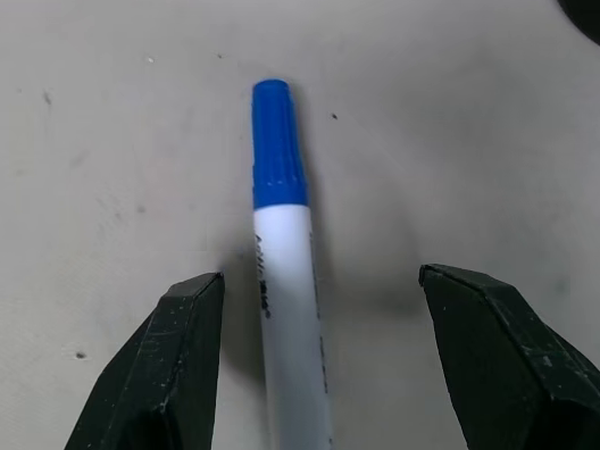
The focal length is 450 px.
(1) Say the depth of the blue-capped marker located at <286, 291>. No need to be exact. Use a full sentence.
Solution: The camera's distance to the blue-capped marker located at <286, 291> comes out to 102 millimetres.
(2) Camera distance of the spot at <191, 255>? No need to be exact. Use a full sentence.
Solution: As far as I can tell, the spot at <191, 255> is 115 millimetres from the camera.
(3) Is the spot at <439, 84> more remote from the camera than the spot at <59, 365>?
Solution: yes
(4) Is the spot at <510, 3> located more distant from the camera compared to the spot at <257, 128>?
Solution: yes
